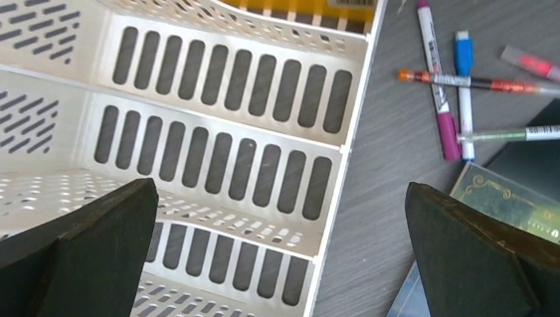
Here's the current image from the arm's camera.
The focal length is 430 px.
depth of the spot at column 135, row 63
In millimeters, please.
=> Roughly 419mm
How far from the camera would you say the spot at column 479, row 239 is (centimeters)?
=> Roughly 9.3cm
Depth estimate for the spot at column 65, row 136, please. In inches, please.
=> Roughly 15.8in
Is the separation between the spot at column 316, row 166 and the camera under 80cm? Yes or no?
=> Yes
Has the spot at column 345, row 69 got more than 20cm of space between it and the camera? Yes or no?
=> Yes
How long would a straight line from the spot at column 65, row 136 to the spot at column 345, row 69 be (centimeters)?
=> Roughly 26.7cm
